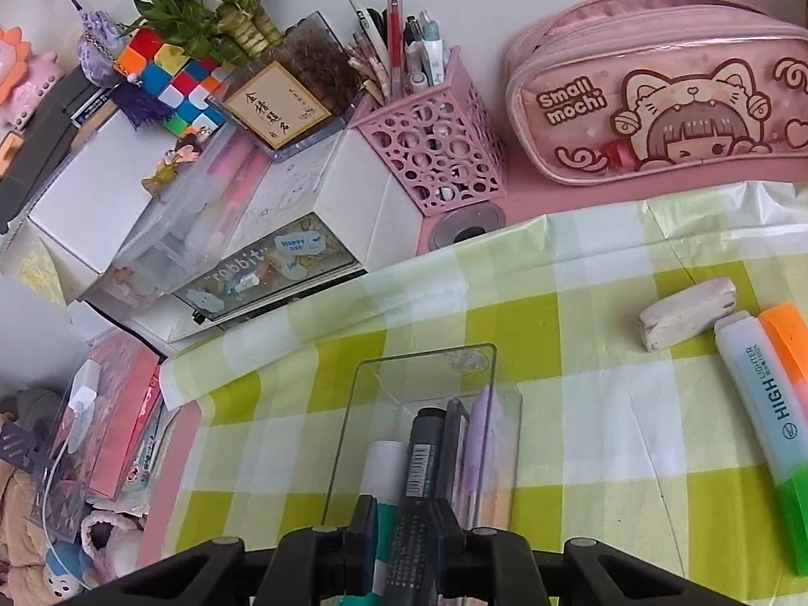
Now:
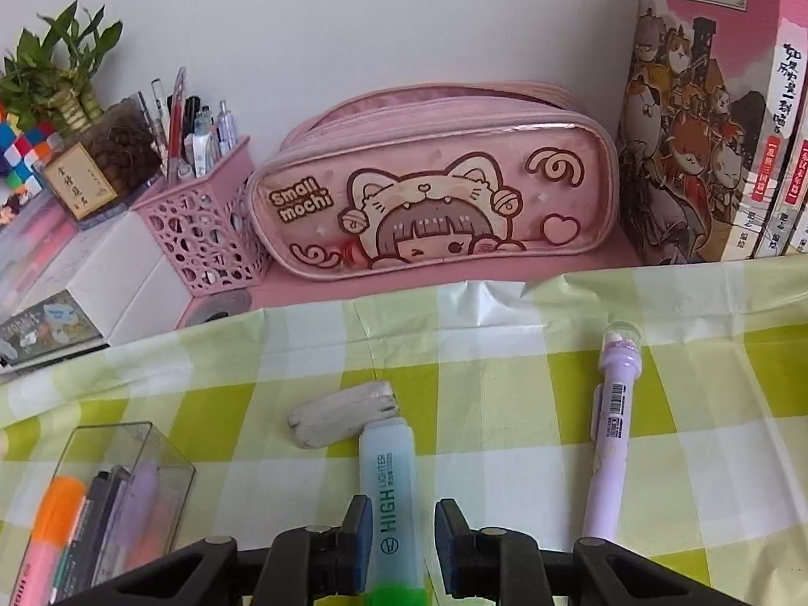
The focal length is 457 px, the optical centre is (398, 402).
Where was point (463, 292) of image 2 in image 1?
[744, 192]
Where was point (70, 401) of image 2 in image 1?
[306, 345]
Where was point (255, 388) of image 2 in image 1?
[558, 298]
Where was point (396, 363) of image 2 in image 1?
[703, 262]
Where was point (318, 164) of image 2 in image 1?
[592, 65]
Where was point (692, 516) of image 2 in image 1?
out of view
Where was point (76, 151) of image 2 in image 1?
[271, 71]
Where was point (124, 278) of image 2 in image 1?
[363, 198]
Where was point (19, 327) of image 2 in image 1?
[232, 271]
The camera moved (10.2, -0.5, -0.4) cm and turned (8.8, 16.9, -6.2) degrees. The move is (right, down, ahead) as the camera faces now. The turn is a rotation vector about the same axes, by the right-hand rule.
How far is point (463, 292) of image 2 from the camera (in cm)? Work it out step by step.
Same point in image 1: (744, 192)
Lens distortion: too large to triangulate
Depth by eye ≈ 24.1 cm
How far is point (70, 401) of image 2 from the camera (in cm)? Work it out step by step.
Same point in image 1: (306, 345)
Lens distortion: too large to triangulate
Depth by eye ≈ 27.6 cm
